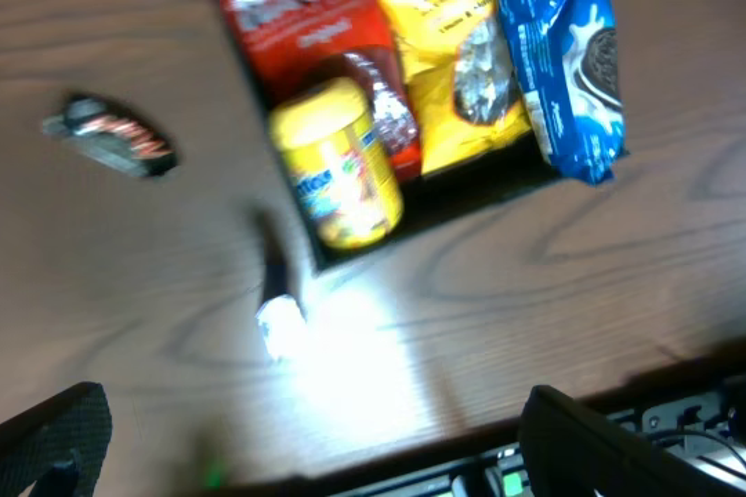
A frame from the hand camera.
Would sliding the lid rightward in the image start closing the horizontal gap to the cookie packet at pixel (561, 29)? Yes
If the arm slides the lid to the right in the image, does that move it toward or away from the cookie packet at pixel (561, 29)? Toward
